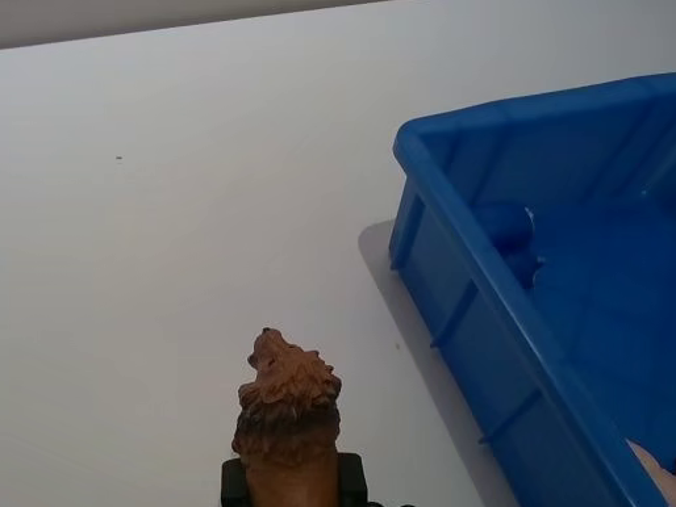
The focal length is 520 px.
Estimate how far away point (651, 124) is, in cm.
23.7
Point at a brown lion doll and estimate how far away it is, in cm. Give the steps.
Pixel: (286, 431)
Edges: (241, 456), (337, 455)
Size in pixels = √((337 - 241)² + (456 - 455)²) = 96 px
Actual size ≈ 2.9 cm
Depth = focal length · actual size / size in pixels = 520 · 2.9 / 96 = 15.7 cm
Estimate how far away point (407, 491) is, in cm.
19.2
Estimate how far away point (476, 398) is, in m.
0.201
